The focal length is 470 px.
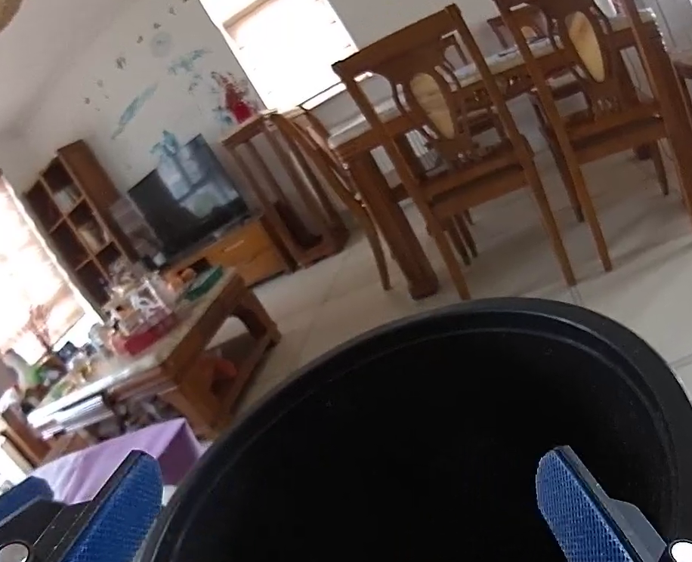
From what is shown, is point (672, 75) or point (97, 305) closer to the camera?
point (672, 75)

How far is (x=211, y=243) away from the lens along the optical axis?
3.513 m

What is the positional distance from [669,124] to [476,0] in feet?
7.080

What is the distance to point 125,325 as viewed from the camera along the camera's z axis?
7.487ft

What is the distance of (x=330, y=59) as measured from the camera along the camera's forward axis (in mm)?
3293

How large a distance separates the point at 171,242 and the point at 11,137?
2431 mm

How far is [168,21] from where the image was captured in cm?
327.6

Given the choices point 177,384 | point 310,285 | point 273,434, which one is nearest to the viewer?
point 273,434

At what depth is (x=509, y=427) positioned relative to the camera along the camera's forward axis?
28.1cm

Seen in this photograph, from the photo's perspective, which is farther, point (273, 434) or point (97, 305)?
point (97, 305)

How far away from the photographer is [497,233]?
2.252m

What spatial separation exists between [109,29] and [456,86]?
11.626 feet

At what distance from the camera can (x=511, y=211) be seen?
2.397 metres

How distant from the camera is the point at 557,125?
1.354m

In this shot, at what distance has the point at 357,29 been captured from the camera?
3.109 metres

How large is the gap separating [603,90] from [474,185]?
0.576 meters

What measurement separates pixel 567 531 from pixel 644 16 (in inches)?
72.56

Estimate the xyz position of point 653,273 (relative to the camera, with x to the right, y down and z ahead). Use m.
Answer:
(1.056, -0.054, 1.361)

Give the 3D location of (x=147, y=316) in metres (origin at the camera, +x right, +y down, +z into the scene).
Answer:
(-0.970, 0.156, 2.144)

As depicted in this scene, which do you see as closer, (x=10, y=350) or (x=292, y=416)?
(x=292, y=416)

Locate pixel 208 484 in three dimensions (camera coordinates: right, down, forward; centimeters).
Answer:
(-8.7, 12.6, 26.5)

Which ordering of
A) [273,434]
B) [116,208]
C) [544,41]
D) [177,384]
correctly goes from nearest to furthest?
1. [273,434]
2. [544,41]
3. [177,384]
4. [116,208]

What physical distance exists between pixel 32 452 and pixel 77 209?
7.815 feet
